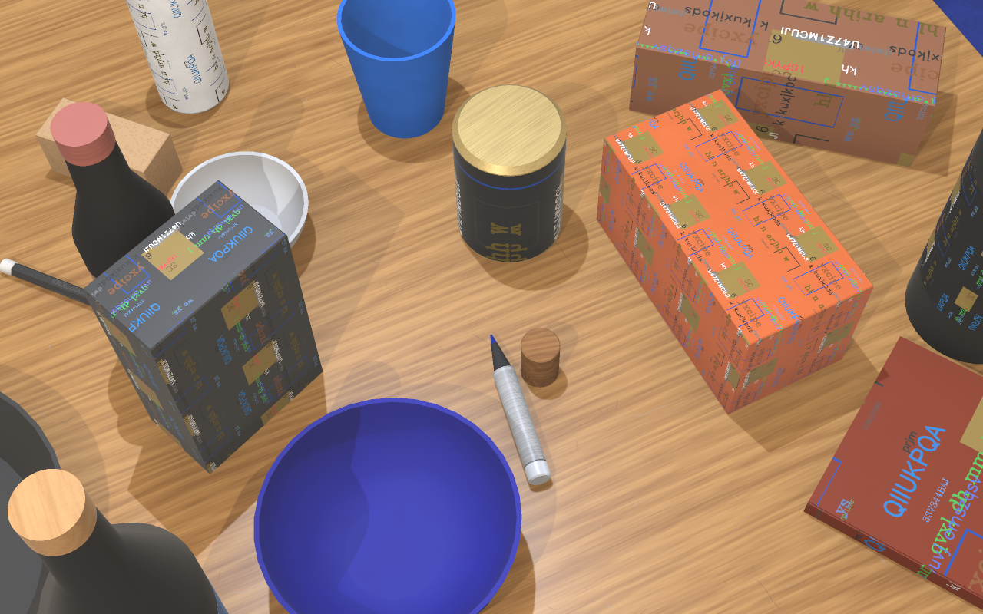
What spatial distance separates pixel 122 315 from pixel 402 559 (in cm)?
22.9

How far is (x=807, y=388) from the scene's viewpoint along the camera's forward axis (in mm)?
876

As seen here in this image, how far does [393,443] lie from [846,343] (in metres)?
0.300

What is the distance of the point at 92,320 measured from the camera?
91.1 cm

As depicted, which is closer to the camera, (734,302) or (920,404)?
(734,302)

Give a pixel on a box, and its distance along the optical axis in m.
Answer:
(210, 324), 0.741 m

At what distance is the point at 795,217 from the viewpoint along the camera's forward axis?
83.2 centimetres

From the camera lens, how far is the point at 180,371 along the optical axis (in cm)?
74.6

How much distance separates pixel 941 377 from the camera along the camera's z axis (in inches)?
33.96

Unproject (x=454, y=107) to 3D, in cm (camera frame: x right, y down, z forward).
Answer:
(-2.8, -15.0, 100.2)

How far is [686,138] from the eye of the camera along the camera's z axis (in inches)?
34.05

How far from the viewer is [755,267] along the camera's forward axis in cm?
81.3

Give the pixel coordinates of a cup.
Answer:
(400, 82)

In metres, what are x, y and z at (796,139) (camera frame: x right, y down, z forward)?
(0.223, -0.123, 0.974)

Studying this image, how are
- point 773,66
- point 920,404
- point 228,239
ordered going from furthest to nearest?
point 773,66 → point 920,404 → point 228,239

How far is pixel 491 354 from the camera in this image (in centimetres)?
89.3

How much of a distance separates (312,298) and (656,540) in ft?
0.940

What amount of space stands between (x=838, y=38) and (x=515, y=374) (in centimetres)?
33.4

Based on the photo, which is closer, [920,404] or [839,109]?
[920,404]
